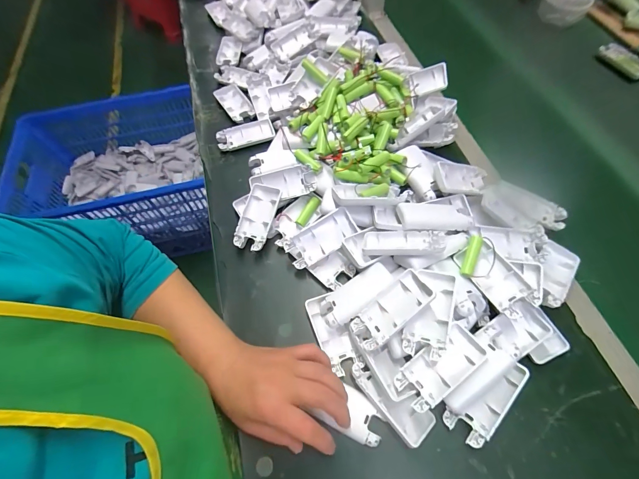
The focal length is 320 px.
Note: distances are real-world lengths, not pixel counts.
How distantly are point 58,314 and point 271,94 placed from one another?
0.462 meters

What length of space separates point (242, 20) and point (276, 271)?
1.966 feet

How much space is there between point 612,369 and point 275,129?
1.858ft

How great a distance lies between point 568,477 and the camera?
1.034ft

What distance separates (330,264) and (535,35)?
70.0 cm

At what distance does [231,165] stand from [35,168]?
1093 millimetres

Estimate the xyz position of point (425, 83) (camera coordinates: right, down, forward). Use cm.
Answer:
(17.3, -25.5, 52.4)

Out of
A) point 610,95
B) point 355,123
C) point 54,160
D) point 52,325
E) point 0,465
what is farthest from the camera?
point 54,160

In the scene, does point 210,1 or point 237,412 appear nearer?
point 237,412

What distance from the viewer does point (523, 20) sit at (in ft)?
2.329

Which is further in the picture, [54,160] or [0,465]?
[54,160]

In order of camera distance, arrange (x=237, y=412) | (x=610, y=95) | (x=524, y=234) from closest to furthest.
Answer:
(x=237, y=412)
(x=524, y=234)
(x=610, y=95)

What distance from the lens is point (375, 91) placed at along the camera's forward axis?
1.693 feet

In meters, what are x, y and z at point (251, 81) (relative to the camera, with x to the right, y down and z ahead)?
(-0.125, -0.292, 0.592)

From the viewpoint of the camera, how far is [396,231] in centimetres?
40.5

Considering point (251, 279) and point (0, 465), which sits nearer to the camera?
point (0, 465)

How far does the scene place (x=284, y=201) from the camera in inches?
18.62

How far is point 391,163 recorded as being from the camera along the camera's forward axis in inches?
17.89

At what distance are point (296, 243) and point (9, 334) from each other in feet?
0.945

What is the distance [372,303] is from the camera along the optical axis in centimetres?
36.5

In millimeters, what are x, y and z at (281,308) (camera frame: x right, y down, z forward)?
(-48, 89, 414)

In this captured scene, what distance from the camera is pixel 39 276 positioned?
0.680 ft

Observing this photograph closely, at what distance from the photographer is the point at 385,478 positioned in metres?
0.326
